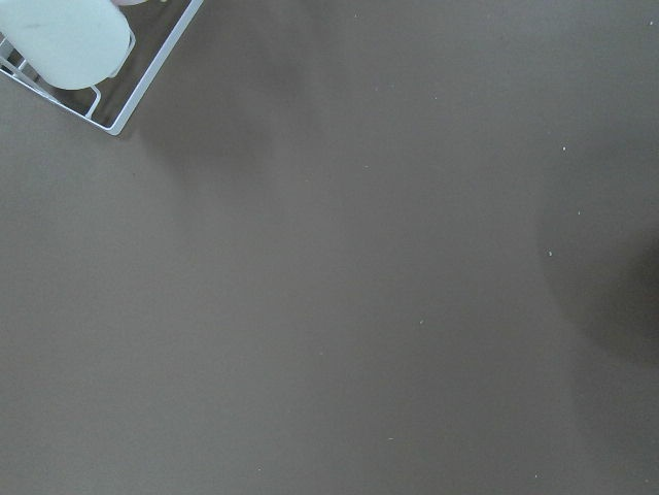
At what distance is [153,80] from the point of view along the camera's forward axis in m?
0.43

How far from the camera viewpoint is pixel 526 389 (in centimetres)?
40.5

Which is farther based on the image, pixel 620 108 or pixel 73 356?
pixel 620 108

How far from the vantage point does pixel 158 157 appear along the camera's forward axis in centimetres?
42.4

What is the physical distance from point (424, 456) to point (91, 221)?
34.7 centimetres

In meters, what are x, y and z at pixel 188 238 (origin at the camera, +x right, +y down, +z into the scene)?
(-0.122, -0.010, 0.416)

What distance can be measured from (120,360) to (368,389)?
0.685 ft

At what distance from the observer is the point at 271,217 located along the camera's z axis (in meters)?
0.42

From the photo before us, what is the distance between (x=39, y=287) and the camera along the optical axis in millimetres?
408

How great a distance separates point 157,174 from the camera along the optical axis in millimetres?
422

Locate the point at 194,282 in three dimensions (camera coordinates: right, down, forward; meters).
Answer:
(-0.117, 0.027, 0.411)

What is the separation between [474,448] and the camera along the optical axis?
39.8 centimetres

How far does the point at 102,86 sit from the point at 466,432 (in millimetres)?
439

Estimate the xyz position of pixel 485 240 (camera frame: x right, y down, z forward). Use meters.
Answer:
(0.136, -0.008, 0.421)

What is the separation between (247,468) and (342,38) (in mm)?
385

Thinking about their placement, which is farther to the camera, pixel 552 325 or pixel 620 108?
pixel 620 108

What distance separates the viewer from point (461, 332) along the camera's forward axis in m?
0.41

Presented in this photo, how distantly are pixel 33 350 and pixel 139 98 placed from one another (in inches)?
9.25

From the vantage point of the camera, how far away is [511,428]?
0.40 metres

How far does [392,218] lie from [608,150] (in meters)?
0.21

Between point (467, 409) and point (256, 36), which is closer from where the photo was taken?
point (467, 409)
